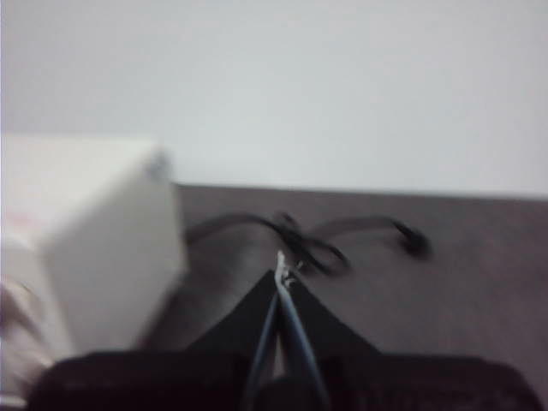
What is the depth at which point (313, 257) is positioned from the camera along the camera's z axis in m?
0.524

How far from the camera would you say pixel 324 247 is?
52.6cm

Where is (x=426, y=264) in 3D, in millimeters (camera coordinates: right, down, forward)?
(204, 84, 542)

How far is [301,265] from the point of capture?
54.1 centimetres

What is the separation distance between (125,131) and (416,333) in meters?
0.637

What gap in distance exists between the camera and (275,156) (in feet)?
2.441

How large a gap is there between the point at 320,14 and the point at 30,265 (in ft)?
1.798

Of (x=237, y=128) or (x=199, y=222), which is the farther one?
(x=237, y=128)

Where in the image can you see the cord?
[308, 244]

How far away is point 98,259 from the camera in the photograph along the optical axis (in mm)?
298

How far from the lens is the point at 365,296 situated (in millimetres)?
487

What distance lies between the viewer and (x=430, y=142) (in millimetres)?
685

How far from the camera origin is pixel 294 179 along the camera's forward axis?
76.4cm

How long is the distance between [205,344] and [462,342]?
41.4 cm

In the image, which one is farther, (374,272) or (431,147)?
(431,147)

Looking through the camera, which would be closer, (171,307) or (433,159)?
(171,307)

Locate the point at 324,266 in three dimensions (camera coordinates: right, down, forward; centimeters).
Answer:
(5.9, 8.4, 51.5)

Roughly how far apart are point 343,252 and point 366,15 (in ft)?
1.213
